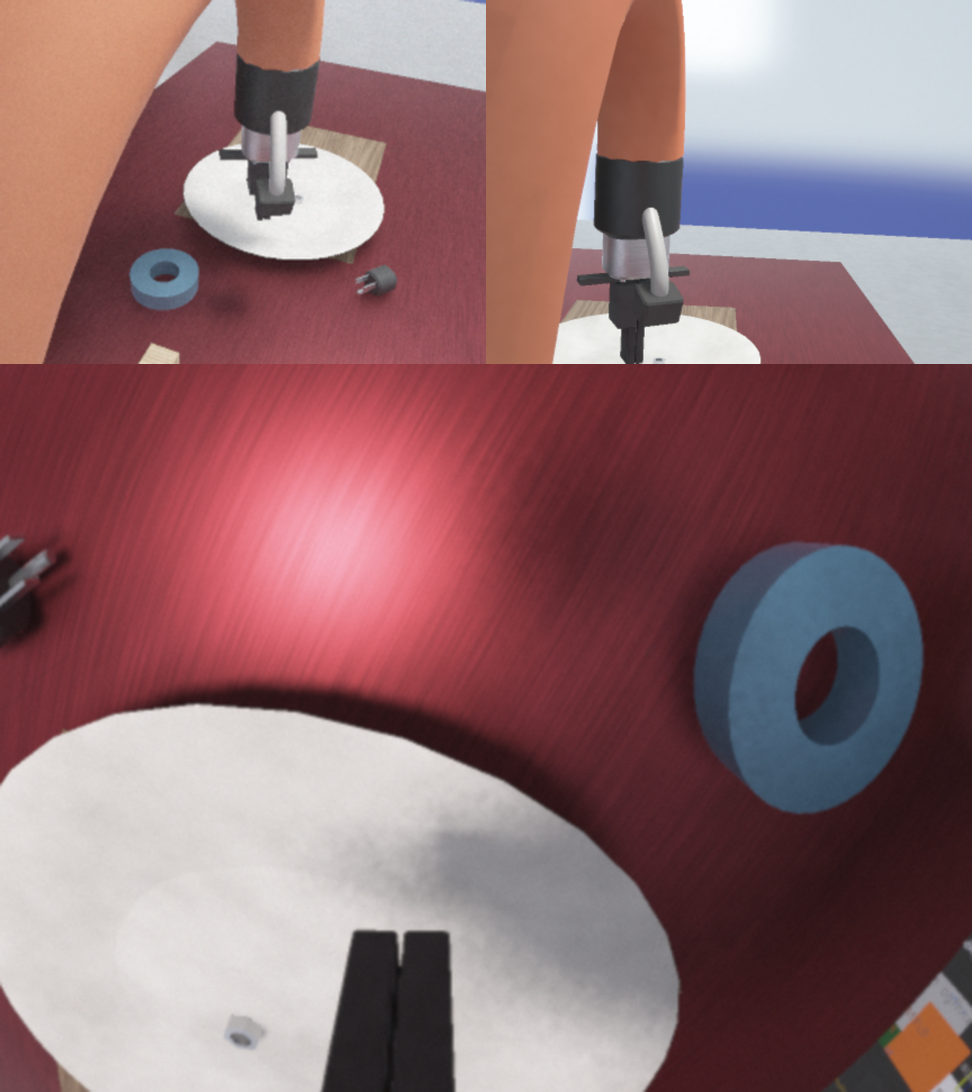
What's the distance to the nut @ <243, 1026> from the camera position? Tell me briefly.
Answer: Around 152mm.
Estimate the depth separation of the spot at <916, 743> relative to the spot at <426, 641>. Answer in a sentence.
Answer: That's about 25mm.
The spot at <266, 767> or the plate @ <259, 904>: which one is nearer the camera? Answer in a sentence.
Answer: The spot at <266, 767> is nearer the lens.
